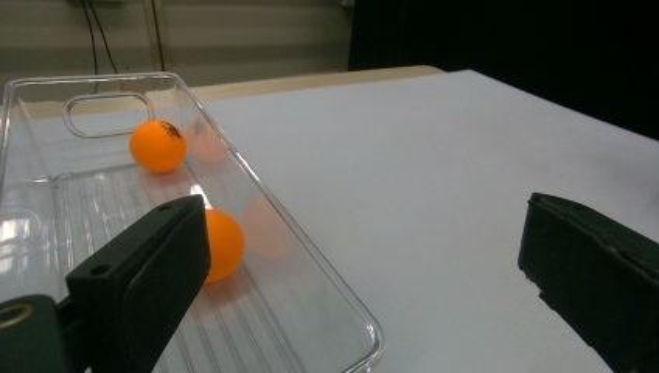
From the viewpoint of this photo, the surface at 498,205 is 297 millimetres away.
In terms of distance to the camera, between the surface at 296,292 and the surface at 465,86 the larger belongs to the surface at 465,86.
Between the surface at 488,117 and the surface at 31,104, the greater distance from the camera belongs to the surface at 488,117.
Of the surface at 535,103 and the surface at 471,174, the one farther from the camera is the surface at 535,103.
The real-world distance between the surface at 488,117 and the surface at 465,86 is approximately 128 millimetres.
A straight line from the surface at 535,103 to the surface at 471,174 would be 323 millimetres long.
